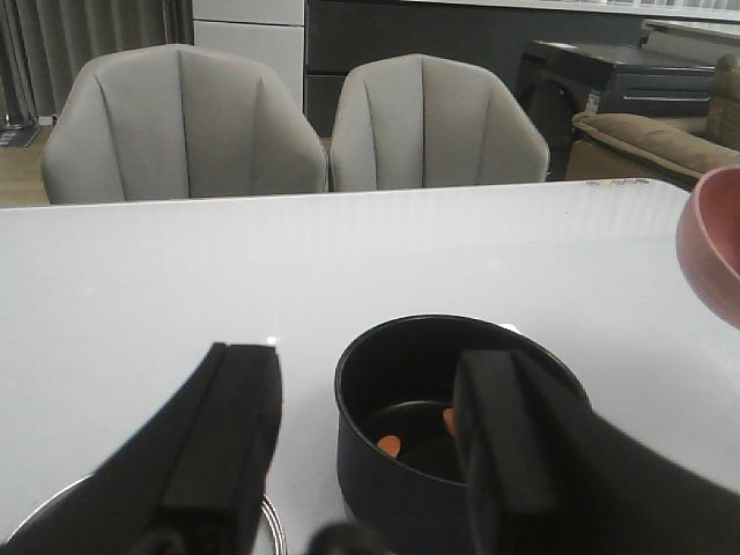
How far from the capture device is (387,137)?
1.202 meters

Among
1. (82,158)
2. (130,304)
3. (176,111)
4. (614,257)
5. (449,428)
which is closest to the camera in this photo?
(449,428)

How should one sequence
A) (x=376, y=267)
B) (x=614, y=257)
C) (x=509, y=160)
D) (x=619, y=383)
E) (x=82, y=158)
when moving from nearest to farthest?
(x=619, y=383)
(x=376, y=267)
(x=614, y=257)
(x=82, y=158)
(x=509, y=160)

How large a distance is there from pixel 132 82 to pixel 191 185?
213 mm

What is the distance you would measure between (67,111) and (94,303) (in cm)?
53.0

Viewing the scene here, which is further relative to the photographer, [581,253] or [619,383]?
[581,253]

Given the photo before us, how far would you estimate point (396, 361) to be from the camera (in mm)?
459

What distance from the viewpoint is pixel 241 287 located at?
25.37 inches

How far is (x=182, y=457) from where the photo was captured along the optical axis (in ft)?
0.269

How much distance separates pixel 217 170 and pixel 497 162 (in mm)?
588

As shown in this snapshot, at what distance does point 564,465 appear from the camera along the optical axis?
80 millimetres

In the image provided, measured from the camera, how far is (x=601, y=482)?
71 millimetres

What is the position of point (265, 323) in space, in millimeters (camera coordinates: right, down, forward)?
(-109, 74, 585)

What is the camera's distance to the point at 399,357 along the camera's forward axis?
45.9 cm

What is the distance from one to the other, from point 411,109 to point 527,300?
676mm

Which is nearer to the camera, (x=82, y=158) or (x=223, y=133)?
(x=82, y=158)

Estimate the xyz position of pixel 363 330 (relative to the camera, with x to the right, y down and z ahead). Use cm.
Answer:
(-0.8, 8.1, 58.7)

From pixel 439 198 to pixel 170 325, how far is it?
1.643 ft

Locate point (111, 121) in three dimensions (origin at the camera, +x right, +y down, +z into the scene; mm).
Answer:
(-464, -232, 1021)

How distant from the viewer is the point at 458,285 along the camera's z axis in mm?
683

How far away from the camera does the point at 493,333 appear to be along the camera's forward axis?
1.470 ft

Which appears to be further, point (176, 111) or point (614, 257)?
point (176, 111)

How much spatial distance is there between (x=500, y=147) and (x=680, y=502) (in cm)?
120.8
